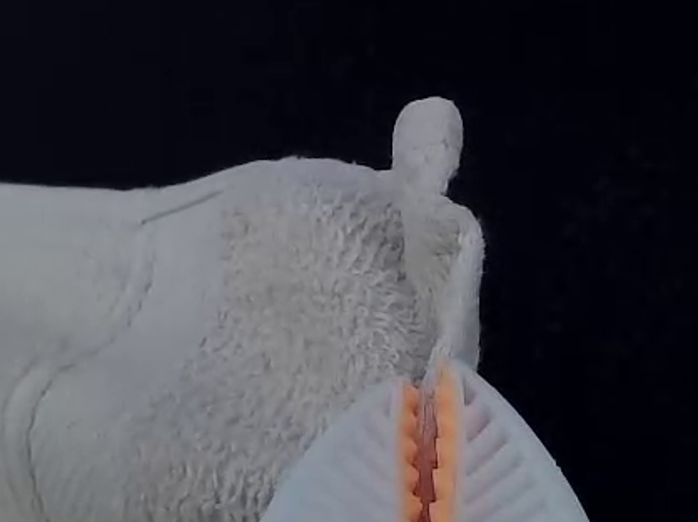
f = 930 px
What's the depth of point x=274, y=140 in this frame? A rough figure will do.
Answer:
Approximately 27cm
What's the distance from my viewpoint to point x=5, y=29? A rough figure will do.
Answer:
Approximately 37cm
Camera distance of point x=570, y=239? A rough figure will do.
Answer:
Approximately 22cm
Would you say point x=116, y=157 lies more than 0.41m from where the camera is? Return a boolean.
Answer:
False
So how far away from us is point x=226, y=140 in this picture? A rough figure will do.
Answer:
Approximately 28cm
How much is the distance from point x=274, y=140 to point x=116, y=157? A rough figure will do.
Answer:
Approximately 6cm
